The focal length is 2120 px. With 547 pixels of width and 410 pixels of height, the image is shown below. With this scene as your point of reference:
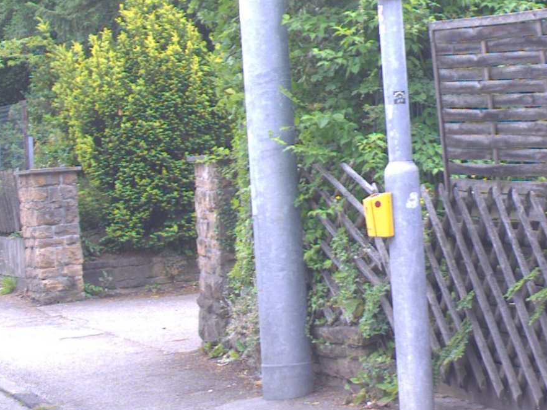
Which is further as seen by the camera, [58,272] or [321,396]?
[58,272]

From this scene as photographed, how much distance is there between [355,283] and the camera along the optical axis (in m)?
11.1

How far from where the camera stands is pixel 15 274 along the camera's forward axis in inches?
908

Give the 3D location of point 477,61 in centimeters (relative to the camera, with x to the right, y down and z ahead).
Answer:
(95, -66, 982)

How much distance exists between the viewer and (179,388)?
41.2ft

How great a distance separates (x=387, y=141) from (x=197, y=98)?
10.1 metres

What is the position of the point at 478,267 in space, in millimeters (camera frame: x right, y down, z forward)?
(957, 291, 9896)

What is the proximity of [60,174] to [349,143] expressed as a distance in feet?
30.5

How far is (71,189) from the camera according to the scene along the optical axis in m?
20.4

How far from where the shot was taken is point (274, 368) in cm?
1263

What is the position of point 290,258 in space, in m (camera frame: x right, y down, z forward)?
(0.09, 0.28, 11.29)

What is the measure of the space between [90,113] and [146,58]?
79cm

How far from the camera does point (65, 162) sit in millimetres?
22425

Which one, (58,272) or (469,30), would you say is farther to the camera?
(58,272)

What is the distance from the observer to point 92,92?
69.7 ft

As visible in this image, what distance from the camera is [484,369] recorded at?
985 cm

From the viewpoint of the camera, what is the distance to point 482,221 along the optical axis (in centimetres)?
970

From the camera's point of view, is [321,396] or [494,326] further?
[321,396]

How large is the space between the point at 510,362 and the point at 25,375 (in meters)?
5.37

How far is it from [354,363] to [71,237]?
9470 mm

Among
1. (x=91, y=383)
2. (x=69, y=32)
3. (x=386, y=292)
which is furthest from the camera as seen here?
(x=69, y=32)

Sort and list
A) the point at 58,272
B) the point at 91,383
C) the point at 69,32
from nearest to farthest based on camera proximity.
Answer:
1. the point at 91,383
2. the point at 58,272
3. the point at 69,32

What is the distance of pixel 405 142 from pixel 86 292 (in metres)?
9.70
